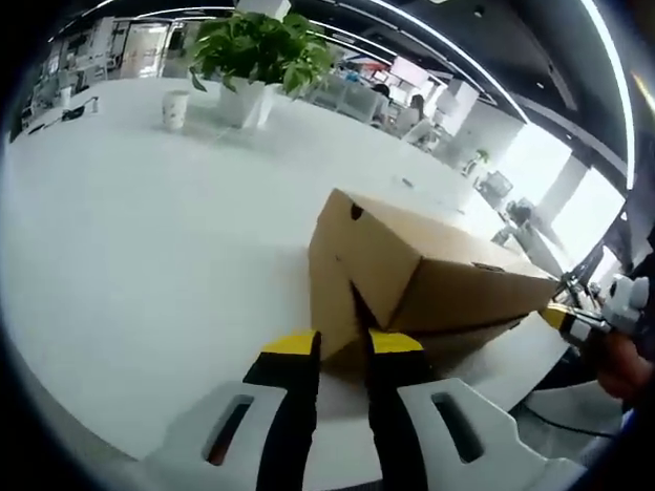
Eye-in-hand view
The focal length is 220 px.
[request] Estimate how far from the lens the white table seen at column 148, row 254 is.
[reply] 183 millimetres.
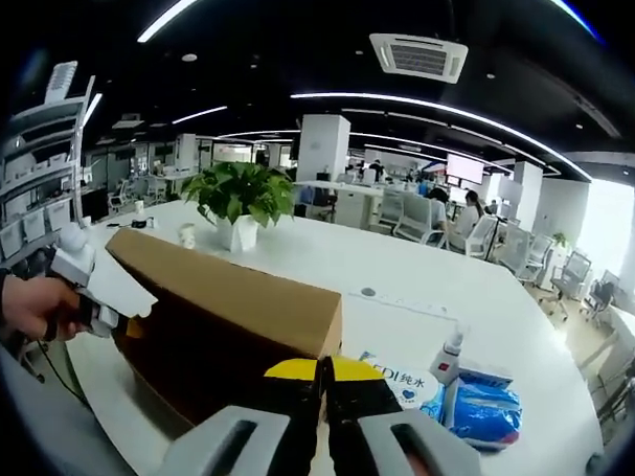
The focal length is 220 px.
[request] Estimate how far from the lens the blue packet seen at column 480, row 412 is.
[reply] 154 millimetres.
